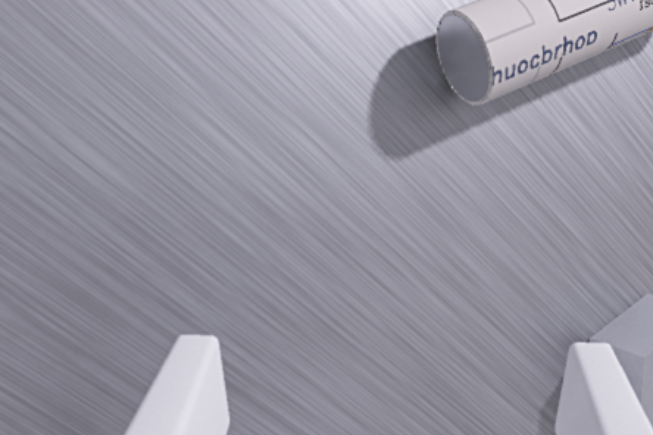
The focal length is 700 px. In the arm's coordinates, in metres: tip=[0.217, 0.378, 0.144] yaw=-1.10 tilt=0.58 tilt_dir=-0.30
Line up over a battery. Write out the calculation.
Battery: pixel (578, 11)
Where the gripper would land: (300, 318)
Gap right in the image ~ 0.055 m
Gap up in the image ~ 0.068 m
Image right, in the arm's axes = (cos(yaw), sin(yaw)) = (cos(-1.10), sin(-1.10)) = (0.454, -0.891)
Image up, in the arm's axes = (-sin(yaw), cos(yaw)) = (0.891, 0.454)
Move = gap right * image right + gap up * image up = 0.055 * (0.454, -0.891) + 0.068 * (0.891, 0.454) = (0.086, -0.018) m
New position = tip + move = (0.217, 0.378) + (0.086, -0.018) = (0.303, 0.360) m
Length of the move = sqrt(0.086**2 + (-0.018)**2) = 0.088 m
Lined up before moving (within 0.02 m)? 0.088 >= 0.02, so no
